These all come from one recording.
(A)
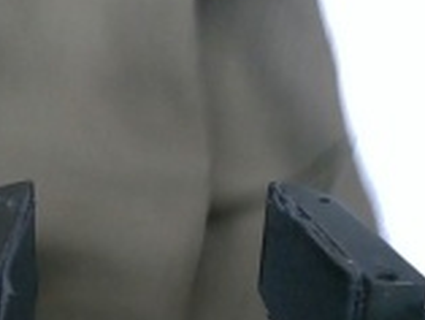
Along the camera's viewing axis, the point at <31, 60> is 6.4 in out.
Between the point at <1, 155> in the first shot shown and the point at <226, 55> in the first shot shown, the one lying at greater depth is the point at <226, 55> in the first shot shown.
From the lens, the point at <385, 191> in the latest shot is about 7.2 in away.
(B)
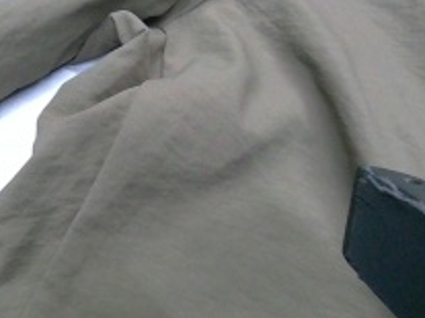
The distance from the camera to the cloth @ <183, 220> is 6.6 in.
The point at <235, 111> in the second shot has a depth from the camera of 7.7 in.
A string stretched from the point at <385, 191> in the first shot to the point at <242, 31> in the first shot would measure 2.5 in.
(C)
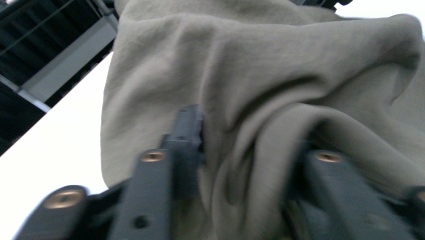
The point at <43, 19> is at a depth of 57.9 in.
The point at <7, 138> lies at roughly 58.4 in from the camera.
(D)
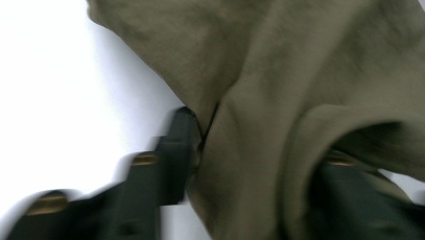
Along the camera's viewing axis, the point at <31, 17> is 8.7 in out.
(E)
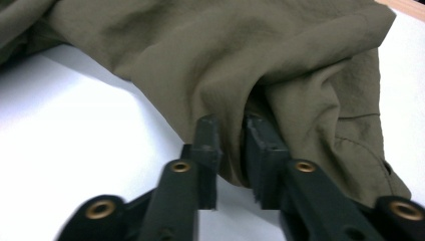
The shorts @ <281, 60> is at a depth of 4.3 in.
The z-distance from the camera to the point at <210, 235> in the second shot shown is 6.6 in.
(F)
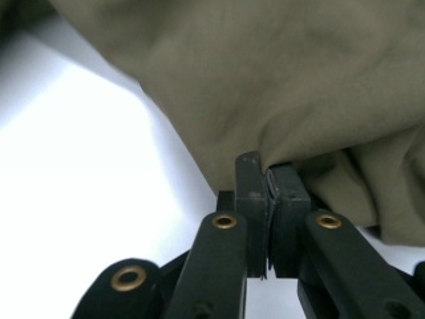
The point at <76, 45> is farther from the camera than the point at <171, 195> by 1.3 in.
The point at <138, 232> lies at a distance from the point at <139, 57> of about 3.9 in.
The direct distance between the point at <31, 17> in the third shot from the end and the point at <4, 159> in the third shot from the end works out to 5.8 in.
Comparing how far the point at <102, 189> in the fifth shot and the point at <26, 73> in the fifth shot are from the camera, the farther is the point at <26, 73> in the fifth shot.
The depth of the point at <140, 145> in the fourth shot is 6.2 in.
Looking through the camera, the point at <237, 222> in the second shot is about 6.8 in away.
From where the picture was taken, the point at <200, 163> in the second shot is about 7.2 in away.
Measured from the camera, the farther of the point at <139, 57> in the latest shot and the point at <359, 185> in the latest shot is the point at <139, 57> in the latest shot.
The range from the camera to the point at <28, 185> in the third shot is 10.3 in.
